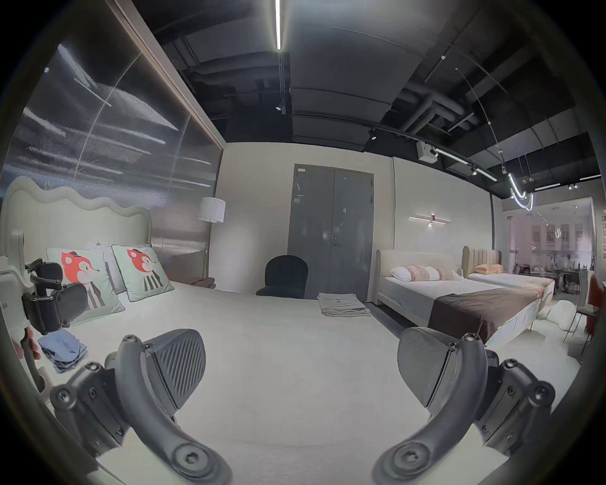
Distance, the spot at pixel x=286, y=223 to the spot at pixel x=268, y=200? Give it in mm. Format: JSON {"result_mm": 483}
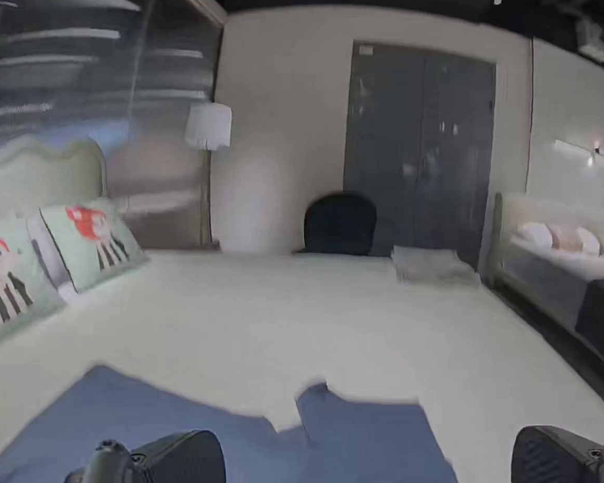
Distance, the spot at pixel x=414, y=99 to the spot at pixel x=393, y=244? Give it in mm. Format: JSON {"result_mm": 1433}
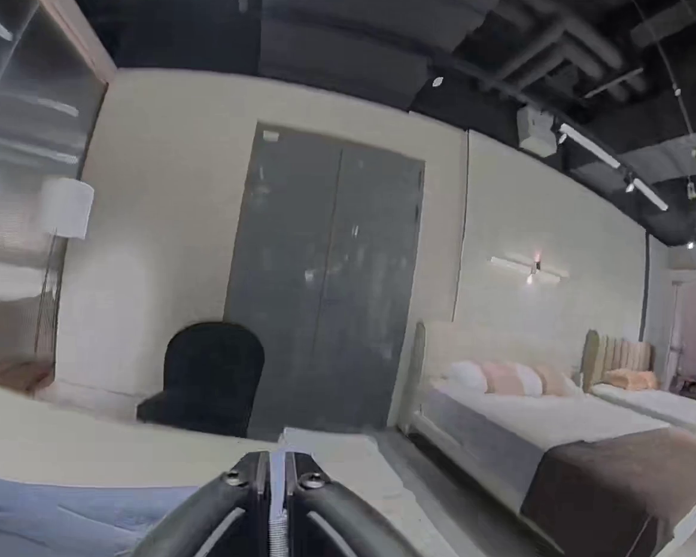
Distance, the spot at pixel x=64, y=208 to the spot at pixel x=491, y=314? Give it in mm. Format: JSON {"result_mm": 3312}
